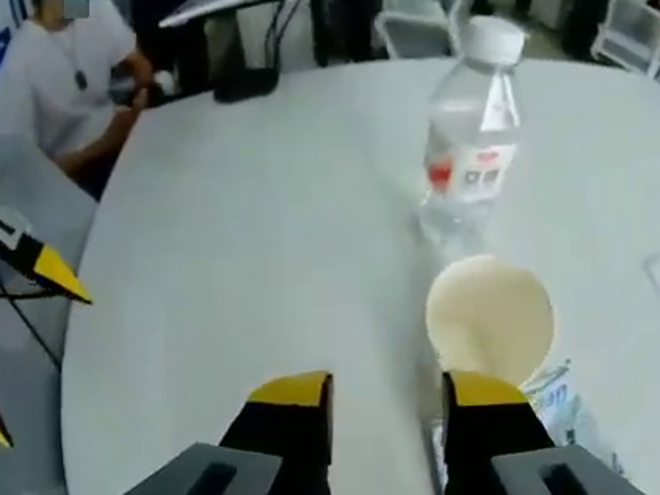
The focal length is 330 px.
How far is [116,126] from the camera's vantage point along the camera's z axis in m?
0.689

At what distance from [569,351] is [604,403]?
0.053m

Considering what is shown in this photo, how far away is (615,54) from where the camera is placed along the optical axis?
4.249 feet

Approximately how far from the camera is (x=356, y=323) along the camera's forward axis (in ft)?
0.758

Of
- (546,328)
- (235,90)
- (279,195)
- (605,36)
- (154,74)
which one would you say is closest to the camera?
(546,328)

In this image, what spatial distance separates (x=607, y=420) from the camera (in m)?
0.152

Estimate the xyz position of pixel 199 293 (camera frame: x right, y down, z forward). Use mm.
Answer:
(-108, 39, 257)

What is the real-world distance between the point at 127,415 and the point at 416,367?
22.3cm

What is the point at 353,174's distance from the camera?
1.043 ft

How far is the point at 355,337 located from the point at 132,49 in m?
1.121

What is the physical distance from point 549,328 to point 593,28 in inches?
129.16

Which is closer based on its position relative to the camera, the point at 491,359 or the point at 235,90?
the point at 491,359

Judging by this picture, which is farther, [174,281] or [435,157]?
[174,281]

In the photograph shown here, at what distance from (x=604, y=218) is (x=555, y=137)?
0.137 meters

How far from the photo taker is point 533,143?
1.065 feet

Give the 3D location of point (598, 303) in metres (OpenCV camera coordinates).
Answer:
(0.217, 0.052, 0.206)

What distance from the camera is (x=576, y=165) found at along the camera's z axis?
0.299 meters

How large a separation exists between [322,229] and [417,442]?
7.22 inches

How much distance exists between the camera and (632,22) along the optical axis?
41.46 inches

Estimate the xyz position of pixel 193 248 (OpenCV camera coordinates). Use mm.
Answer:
(-125, 2, 285)

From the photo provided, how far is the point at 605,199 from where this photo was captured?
0.265 meters

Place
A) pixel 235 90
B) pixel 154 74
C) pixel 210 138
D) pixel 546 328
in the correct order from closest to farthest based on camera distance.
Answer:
pixel 546 328, pixel 210 138, pixel 235 90, pixel 154 74

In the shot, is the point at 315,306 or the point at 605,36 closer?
the point at 315,306
